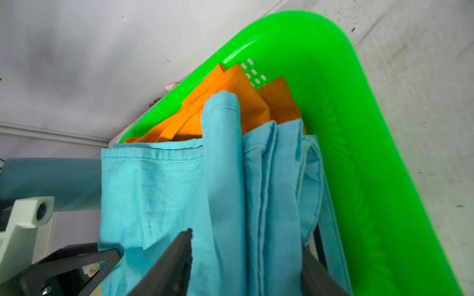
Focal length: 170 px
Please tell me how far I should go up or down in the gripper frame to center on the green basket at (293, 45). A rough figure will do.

In the end effector's frame, the vertical correction needed to align with the green basket at (293, 45) is 4 inches up.

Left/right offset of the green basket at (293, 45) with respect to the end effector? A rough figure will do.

For the green basket at (293, 45): 2 inches to the right.

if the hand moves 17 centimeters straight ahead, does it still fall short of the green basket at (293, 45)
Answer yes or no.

No.

